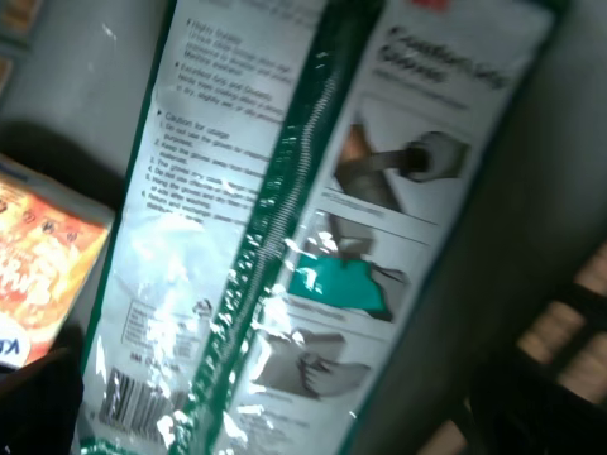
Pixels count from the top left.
**how far do the fingers have to go forward to get to the barcode near (135, 405)
(in inches) Roughly is fine.**
3 inches.

**Which way and how far, horizontally and vertically, to line the fingers up with the orange snack packet near (20, 234)? (in inches) Roughly is fine.**
Left 4 inches / up 0 inches.

**how far to strafe and how far to raise or lower to aim at the barcode near (135, 405)
(in inches) Roughly is fine.**
Left 3 inches / down 4 inches.

